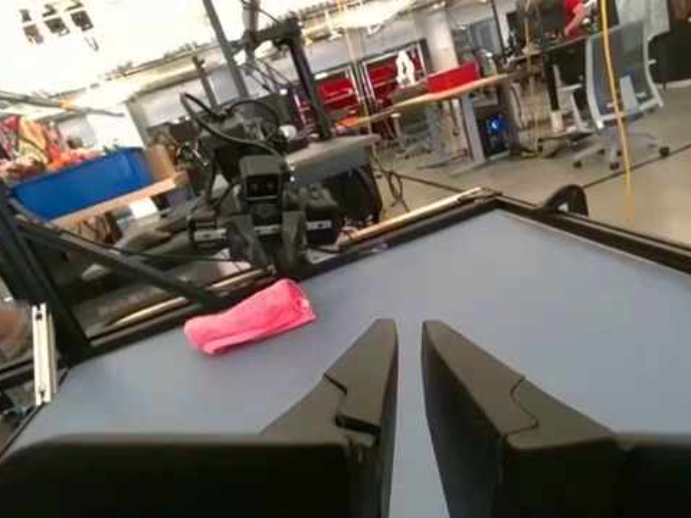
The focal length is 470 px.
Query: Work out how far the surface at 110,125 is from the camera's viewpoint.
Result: About 4.27 metres.
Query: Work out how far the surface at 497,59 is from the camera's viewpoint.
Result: About 4.12 metres.
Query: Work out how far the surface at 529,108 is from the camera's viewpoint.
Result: About 4.15 metres.
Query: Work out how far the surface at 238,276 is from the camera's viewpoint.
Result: About 0.76 metres.
